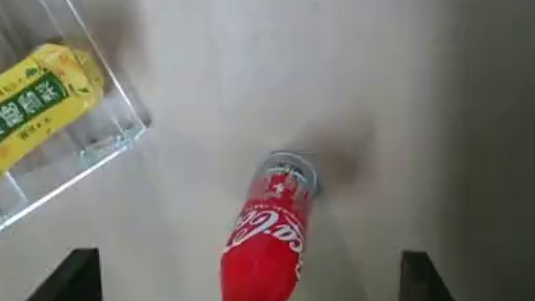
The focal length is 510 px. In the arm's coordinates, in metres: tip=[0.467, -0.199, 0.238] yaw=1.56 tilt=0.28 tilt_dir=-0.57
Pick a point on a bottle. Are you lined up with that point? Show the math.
Bottle: at (262, 254)
Spot straight below the gripper: (325, 46)
Error right in the picture ≈ -0.026 m
Error up in the picture ≈ -0.101 m
Picture right, in the arm's axes = (cos(yaw), sin(yaw)) = (cos(1.56), sin(1.56)) = (0.011, 1.000)
Picture up, in the arm's axes = (-sin(yaw), cos(yaw)) = (-1.000, 0.011)
Move = error right * picture right + error up * picture up = -0.026 * (0.011, 1.000) + (-0.101) * (-1.000, 0.011) = (0.101, -0.027) m
New position = tip + move = (0.467, -0.199) + (0.101, -0.027) = (0.568, -0.226) m
Length of the move = sqrt(0.101^2 + (-0.027)^2) = 0.105 m
Lined up (within 0.02 m)? 0.105 >= 0.02, so no
